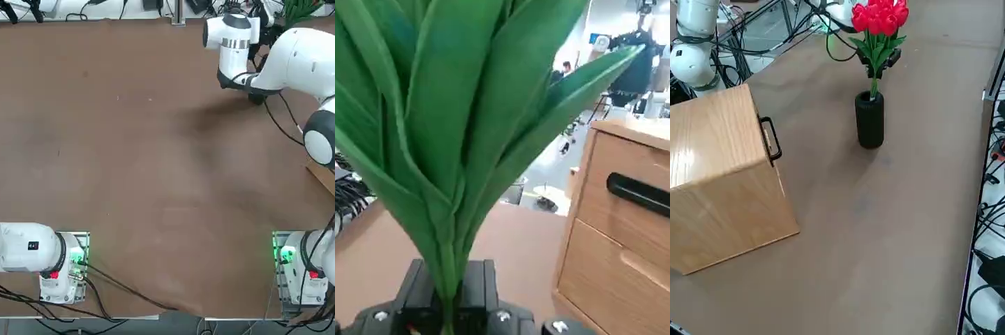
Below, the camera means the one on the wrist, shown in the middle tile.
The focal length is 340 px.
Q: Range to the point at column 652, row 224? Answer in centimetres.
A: The point at column 652, row 224 sits about 46.2cm away.
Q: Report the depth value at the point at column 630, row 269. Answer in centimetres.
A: Roughly 49.4cm from the viewpoint.
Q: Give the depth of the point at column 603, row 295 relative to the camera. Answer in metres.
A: The camera is 0.535m from the point at column 603, row 295.
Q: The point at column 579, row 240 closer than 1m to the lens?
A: Yes.
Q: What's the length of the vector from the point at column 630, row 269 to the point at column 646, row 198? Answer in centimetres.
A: roughly 12.5cm
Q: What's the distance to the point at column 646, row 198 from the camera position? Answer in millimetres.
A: About 433mm.
